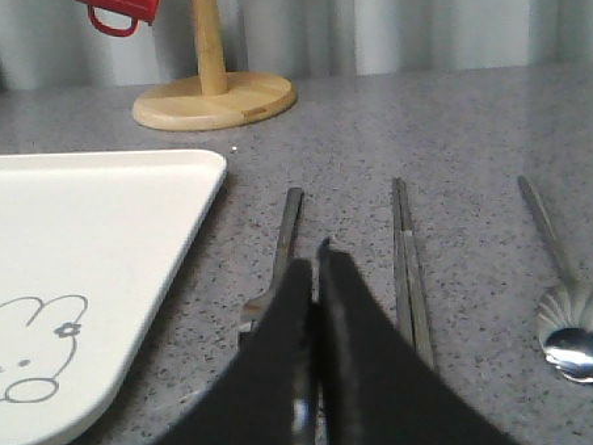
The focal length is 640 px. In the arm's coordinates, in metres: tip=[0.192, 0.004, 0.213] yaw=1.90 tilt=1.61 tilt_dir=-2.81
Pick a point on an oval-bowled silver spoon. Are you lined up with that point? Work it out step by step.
Oval-bowled silver spoon: pixel (581, 319)
Spot straight below the gripper: below the picture
Offset right in the picture: about 0.098 m
Offset up in the picture: about 0.126 m
Picture right, in the arm's axes = (cos(yaw), sin(yaw)) = (cos(1.90), sin(1.90)) = (-0.323, 0.946)
Picture up, in the arm's axes = (-sin(yaw), cos(yaw)) = (-0.946, -0.323)
Move = offset right * picture right + offset up * picture up = 0.098 * (-0.323, 0.946) + 0.126 * (-0.946, -0.323) = (-0.151, 0.052) m
Goal = tip + move = (0.192, 0.004) + (-0.151, 0.052) = (0.041, 0.056) m
Distance to move = sqrt((-0.151)^2 + 0.052^2) = 0.160 m
Lined up (within 0.02 m)? 0.160 >= 0.02, so no
